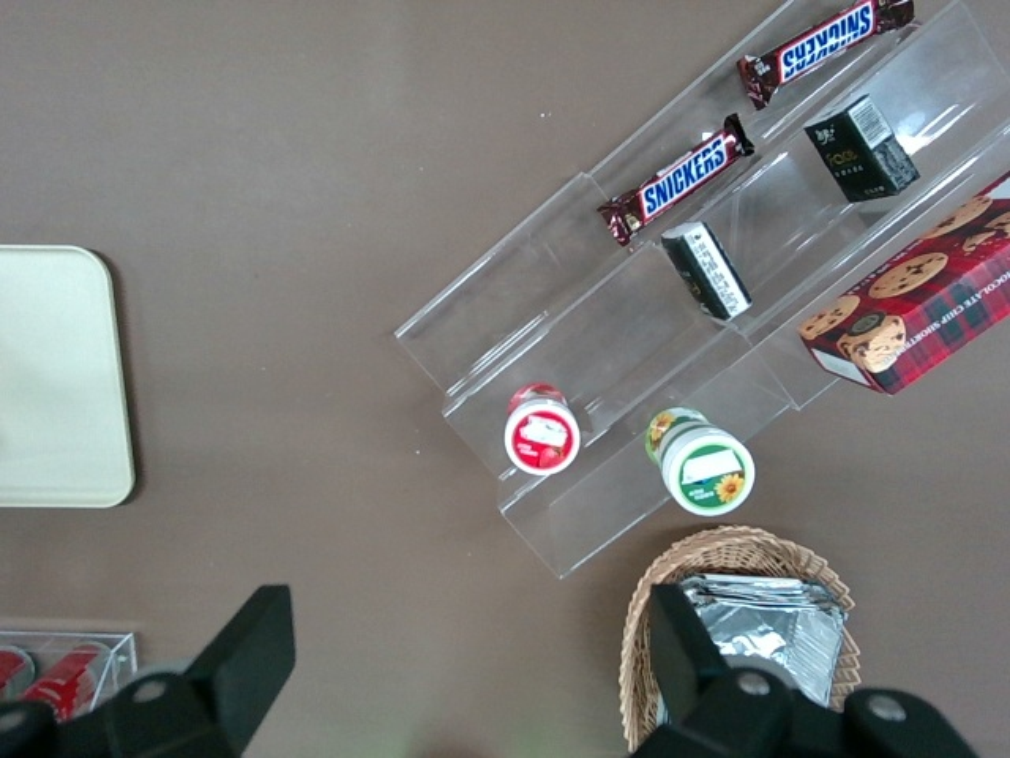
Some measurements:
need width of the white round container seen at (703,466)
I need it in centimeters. Around 4.8 cm.
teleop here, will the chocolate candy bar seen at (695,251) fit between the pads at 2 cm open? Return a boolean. False
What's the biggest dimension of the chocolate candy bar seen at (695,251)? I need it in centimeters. Around 7.5 cm.
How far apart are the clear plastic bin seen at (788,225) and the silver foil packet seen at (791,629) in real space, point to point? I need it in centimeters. Around 37.1 cm.
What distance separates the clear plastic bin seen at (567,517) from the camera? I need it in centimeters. Around 57.6 cm.
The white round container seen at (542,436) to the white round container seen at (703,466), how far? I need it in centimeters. Around 9.9 cm.
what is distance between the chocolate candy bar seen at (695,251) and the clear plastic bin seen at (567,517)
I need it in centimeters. Around 27.1 cm.
